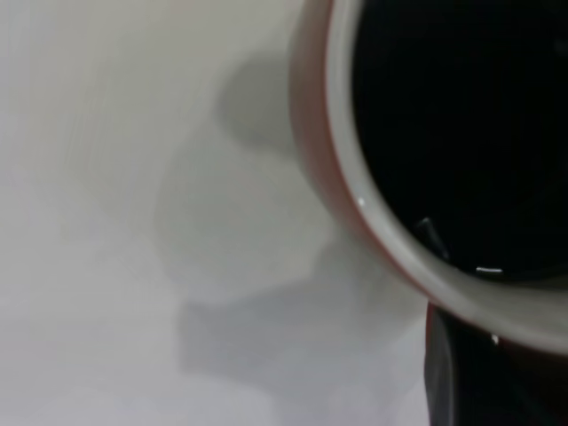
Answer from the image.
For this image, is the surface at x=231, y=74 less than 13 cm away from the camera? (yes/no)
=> No
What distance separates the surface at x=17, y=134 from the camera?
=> 18.2 cm
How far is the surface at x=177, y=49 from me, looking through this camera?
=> 17.6 cm
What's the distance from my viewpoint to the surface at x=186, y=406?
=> 19.7 cm
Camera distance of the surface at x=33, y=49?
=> 17.7 cm
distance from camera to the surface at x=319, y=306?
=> 18.9 cm
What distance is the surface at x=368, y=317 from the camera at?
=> 18.9 cm
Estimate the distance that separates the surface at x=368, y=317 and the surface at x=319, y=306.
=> 1.8 cm
